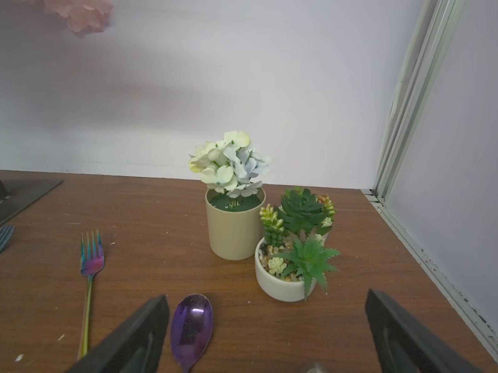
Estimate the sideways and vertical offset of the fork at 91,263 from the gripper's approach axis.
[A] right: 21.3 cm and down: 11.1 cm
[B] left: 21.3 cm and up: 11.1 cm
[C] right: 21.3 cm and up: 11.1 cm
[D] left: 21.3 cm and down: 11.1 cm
[D]
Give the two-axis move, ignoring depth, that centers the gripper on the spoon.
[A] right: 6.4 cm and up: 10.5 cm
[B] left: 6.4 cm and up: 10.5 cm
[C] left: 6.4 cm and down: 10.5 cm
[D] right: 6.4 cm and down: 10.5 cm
[C]
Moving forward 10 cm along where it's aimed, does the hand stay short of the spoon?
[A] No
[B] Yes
[A]
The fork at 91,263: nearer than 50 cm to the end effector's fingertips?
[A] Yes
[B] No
[A]
